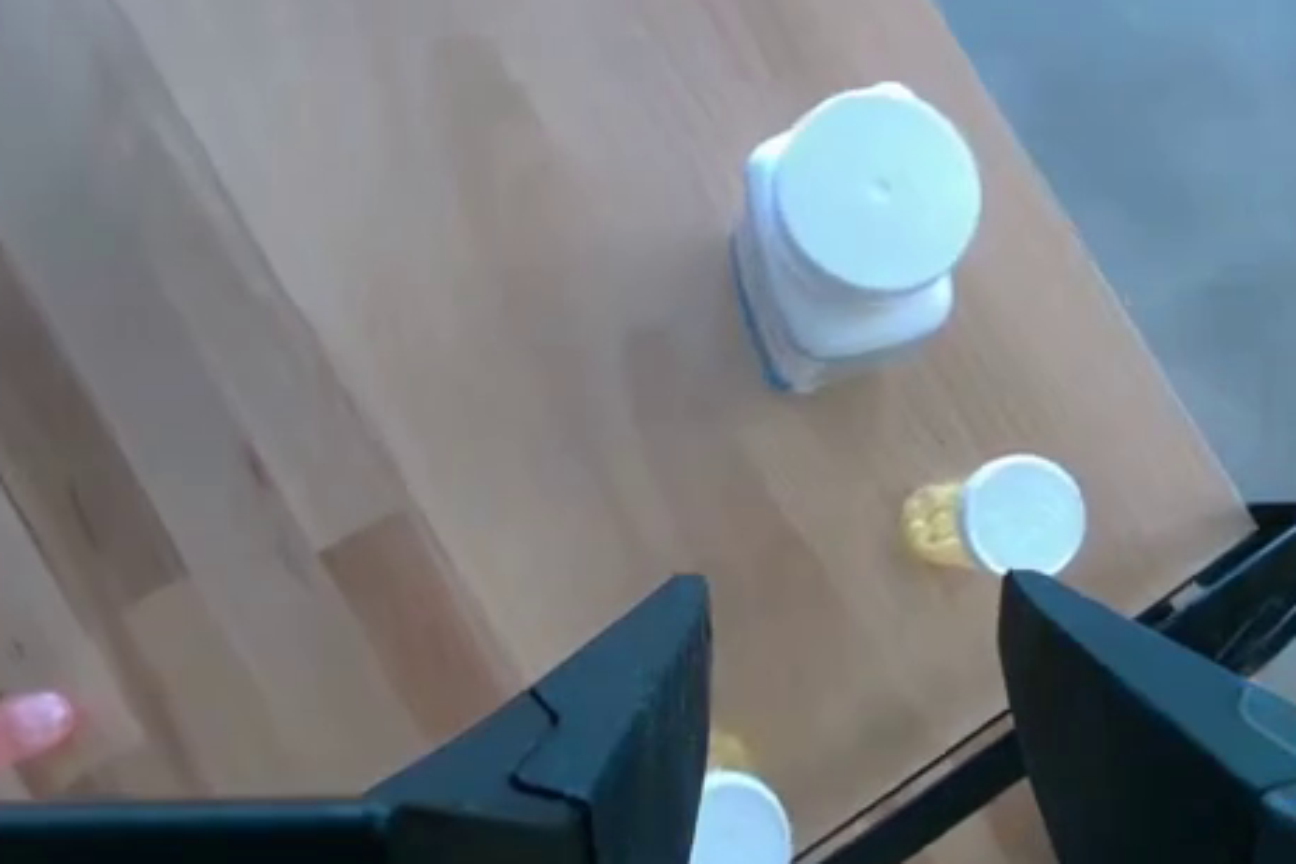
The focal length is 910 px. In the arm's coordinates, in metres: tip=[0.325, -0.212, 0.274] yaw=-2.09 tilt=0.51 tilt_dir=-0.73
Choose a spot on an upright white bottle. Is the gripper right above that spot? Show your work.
Upright white bottle: at (856, 228)
Where the gripper would land: (762, 597)
Offset right in the image: about 0.009 m
Offset up in the image: about 0.069 m
Image right, in the arm's axes = (cos(yaw), sin(yaw)) = (cos(-2.09), sin(-2.09)) = (-0.496, -0.868)
Image up, in the arm's axes = (-sin(yaw), cos(yaw)) = (0.868, -0.496)
Move = offset right * image right + offset up * image up = 0.009 * (-0.496, -0.868) + 0.069 * (0.868, -0.496) = (0.055, -0.042) m
New position = tip + move = (0.325, -0.212) + (0.055, -0.042) = (0.380, -0.254) m
Length of the move = sqrt(0.055^2 + (-0.042)^2) = 0.069 m
Lined up (within 0.02 m)? 0.069 >= 0.02, so no
